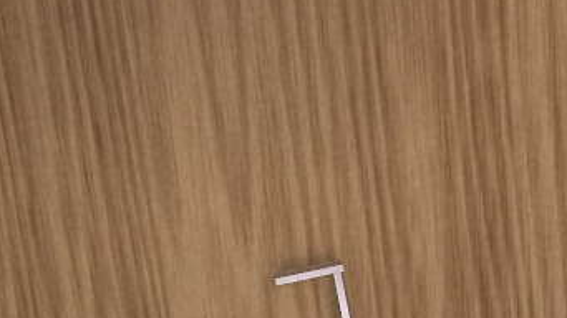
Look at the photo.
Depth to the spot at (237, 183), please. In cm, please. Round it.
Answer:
~18 centimeters
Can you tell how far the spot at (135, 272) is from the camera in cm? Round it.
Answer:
~18 centimeters
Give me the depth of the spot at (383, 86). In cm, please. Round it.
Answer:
~18 centimeters
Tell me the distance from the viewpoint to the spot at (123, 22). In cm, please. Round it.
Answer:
~17 centimeters
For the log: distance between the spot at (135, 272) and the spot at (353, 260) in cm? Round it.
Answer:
~8 centimeters
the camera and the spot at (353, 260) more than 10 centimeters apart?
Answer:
yep
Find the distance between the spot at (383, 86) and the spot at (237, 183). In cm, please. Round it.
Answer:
~6 centimeters
